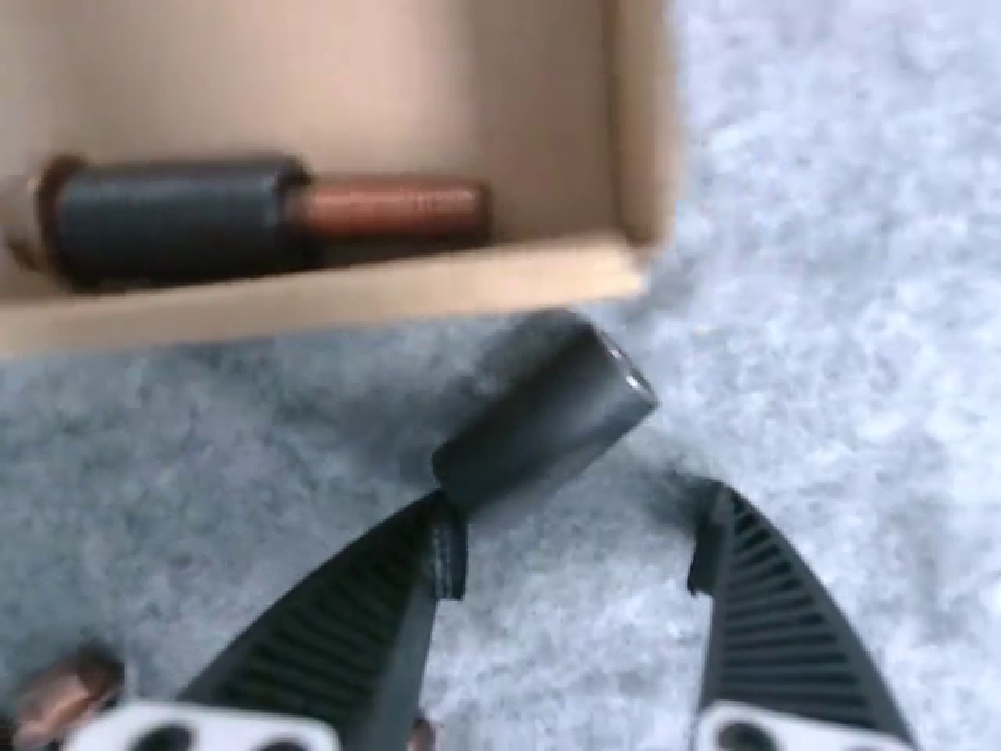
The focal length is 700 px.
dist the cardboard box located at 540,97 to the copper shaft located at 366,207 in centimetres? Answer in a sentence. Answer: Between the cardboard box located at 540,97 and the copper shaft located at 366,207, the distance is 3.2 cm.
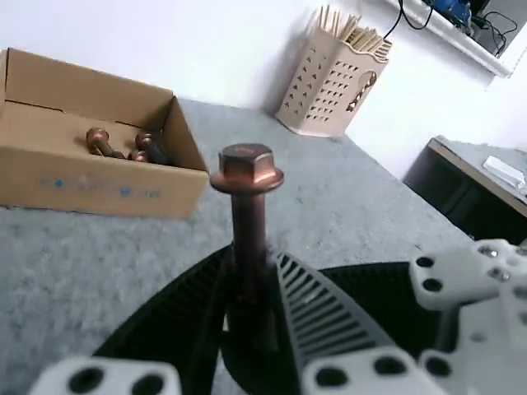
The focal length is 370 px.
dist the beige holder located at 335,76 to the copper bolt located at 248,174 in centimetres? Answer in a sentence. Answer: Between the beige holder located at 335,76 and the copper bolt located at 248,174, the distance is 51.4 cm.
